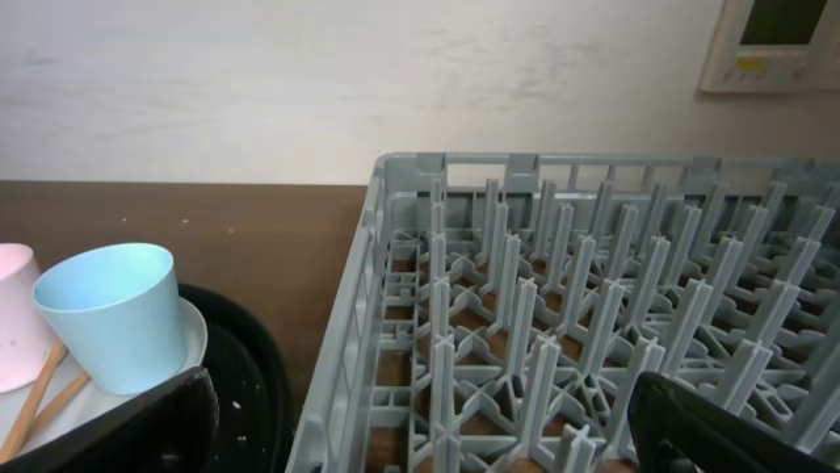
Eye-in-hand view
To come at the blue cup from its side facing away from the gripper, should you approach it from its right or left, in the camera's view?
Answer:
Left.
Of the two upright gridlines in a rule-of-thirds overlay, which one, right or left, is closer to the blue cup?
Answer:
Left.
